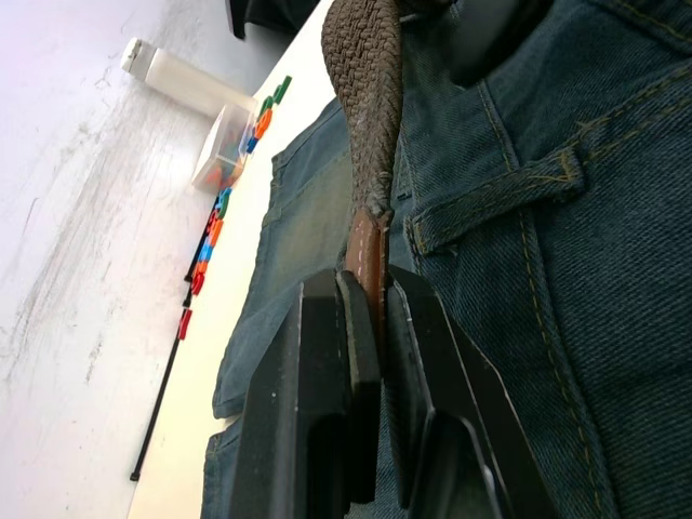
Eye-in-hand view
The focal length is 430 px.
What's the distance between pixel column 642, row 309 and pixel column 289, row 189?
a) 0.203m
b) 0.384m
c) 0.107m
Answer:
b
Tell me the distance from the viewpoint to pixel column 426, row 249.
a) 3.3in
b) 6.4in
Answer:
b
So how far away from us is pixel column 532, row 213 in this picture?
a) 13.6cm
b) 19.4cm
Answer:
a
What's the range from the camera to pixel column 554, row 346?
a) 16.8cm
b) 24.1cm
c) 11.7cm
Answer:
c
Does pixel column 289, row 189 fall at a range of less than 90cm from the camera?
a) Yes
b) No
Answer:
a
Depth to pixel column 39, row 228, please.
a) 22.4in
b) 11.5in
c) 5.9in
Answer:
a
